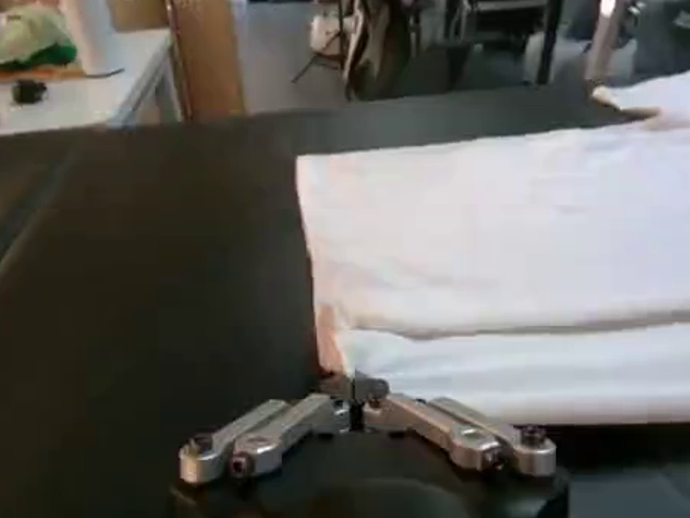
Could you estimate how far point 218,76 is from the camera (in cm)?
222.5

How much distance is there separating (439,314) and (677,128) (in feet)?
1.24

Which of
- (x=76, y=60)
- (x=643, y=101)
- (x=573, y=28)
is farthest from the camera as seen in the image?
(x=573, y=28)

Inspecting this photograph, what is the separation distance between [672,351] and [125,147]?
53.6 cm

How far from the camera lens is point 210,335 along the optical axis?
315mm

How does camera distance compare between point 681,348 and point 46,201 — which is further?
point 46,201

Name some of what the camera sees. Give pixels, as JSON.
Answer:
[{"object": "cloth", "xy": [334, 358]}]

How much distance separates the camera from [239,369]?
29.1 centimetres

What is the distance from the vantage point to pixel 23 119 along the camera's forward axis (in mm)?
675

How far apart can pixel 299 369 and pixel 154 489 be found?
9.7 centimetres

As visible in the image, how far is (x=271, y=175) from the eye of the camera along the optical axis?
480 mm

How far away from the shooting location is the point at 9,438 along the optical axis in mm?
260

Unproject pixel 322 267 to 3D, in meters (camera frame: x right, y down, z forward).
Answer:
(-0.016, 0.006, 0.350)

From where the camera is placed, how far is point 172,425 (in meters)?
0.26

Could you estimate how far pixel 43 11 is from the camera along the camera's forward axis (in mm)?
807

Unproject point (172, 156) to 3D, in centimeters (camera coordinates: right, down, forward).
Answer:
(-18.4, -10.9, 53.0)

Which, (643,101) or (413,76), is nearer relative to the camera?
(643,101)

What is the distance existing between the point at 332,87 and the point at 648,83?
2762 millimetres
